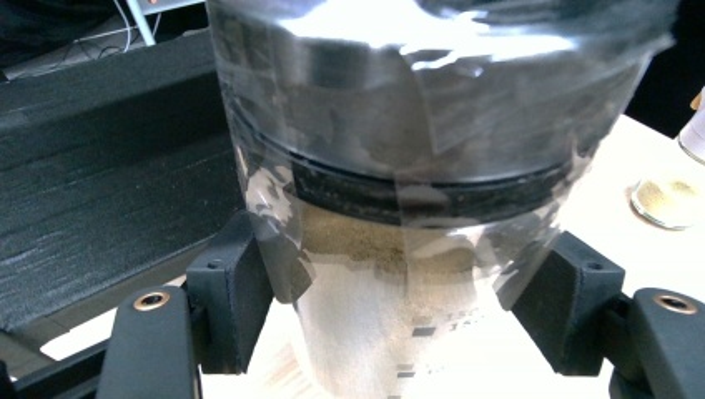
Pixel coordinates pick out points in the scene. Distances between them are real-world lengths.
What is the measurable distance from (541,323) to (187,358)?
7.6 cm

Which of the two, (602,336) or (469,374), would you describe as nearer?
(602,336)

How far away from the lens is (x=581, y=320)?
0.073 meters

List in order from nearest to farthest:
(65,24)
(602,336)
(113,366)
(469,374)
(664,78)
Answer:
1. (113,366)
2. (602,336)
3. (469,374)
4. (664,78)
5. (65,24)

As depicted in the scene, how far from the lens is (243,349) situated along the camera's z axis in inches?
3.00

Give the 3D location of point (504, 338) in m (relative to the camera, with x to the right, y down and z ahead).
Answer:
(0.127, 0.116, 0.301)

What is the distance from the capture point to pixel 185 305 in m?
0.063

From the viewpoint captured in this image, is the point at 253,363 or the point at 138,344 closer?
the point at 138,344

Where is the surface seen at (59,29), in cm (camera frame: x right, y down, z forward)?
(-134.3, -78.1, 163.8)

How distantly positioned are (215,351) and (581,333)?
0.248ft

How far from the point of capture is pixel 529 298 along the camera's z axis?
0.089 meters

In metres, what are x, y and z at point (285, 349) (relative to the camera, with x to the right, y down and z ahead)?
(-0.055, 0.123, 0.295)

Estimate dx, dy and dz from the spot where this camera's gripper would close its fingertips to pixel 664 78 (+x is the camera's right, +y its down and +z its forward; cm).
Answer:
(50.8, -20.8, 48.1)

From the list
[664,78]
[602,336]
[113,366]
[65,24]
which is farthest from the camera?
[65,24]

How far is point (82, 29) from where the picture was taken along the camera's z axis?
168.9 centimetres

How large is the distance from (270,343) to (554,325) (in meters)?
0.264

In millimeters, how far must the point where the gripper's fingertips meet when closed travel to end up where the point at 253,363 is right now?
232

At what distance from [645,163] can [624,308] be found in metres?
0.445

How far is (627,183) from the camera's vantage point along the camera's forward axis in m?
0.384

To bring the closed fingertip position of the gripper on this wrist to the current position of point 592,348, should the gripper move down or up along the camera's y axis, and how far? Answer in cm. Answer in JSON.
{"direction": "down", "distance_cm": 2.4}

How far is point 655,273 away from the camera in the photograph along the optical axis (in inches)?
12.40

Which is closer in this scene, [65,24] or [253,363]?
[253,363]

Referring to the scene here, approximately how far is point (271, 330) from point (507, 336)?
0.654 ft

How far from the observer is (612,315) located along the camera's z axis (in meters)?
0.070

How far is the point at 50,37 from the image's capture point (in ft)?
5.366

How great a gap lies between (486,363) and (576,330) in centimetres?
24.6

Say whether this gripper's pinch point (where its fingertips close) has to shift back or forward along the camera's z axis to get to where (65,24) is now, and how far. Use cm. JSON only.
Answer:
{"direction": "forward", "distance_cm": 152.8}
